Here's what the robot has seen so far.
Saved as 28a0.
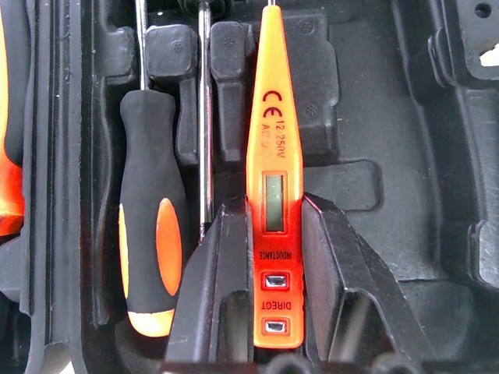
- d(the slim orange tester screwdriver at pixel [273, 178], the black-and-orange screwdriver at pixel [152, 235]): 4.2 centimeters.
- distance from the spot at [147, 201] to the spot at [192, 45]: 5.6 centimeters.
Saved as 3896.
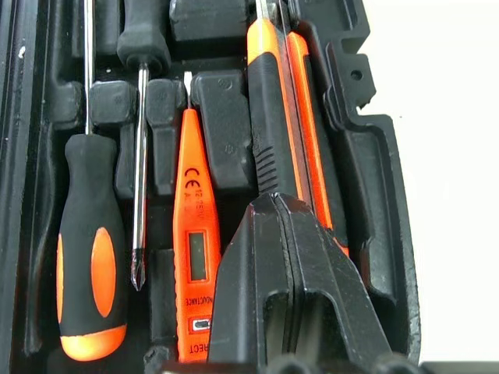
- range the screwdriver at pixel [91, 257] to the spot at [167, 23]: 10.5 centimeters.
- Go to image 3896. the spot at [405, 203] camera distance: 11.0 centimeters.
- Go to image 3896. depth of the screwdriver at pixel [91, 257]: 10.7 centimeters.
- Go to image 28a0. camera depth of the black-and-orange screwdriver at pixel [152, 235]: 9.7 centimeters.
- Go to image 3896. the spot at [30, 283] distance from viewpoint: 10.7 centimeters.
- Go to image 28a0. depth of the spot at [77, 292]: 9.5 centimeters.
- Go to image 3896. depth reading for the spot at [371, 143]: 12.0 centimeters.
